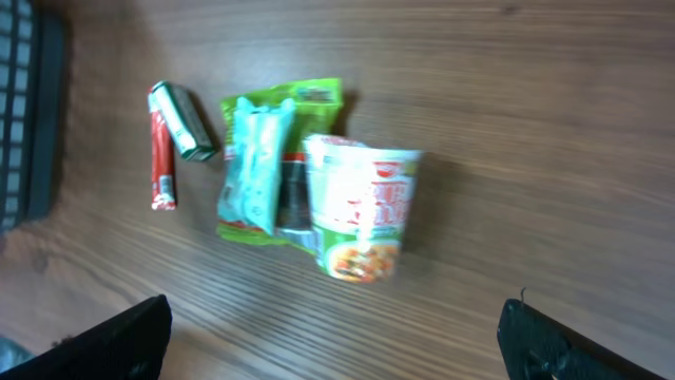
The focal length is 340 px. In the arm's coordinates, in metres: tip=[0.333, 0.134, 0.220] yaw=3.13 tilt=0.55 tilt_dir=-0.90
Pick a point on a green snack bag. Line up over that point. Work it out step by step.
Green snack bag: pixel (314, 94)
Where the gripper would land: (427, 225)
Error right in the picture ≈ -0.103 m
Error up in the picture ≈ 0.124 m
Picture right, in the arm's axes = (cos(yaw), sin(yaw)) = (cos(3.13), sin(3.13)) = (-1.000, 0.012)
Picture up, in the arm's axes = (-sin(yaw), cos(yaw)) = (-0.012, -1.000)
Move = error right · picture right + error up · picture up = -0.103 · (-1.000, 0.012) + 0.124 · (-0.012, -1.000) = (0.102, -0.125) m
Goal = tip + move = (0.333, 0.134) + (0.102, -0.125) = (0.435, 0.009) m
Length of the move = √(0.102² + (-0.125)²) = 0.161 m
Already lined up (within 0.02 m)? 0.161 ≥ 0.02, so no
